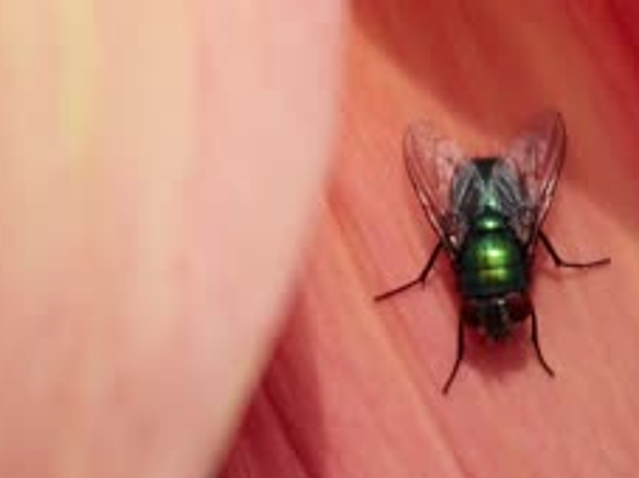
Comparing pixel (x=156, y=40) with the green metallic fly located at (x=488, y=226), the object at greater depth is the green metallic fly located at (x=488, y=226).
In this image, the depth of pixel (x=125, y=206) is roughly 13 cm.
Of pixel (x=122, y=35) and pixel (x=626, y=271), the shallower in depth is pixel (x=122, y=35).
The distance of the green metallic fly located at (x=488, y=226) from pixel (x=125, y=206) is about 4 cm.
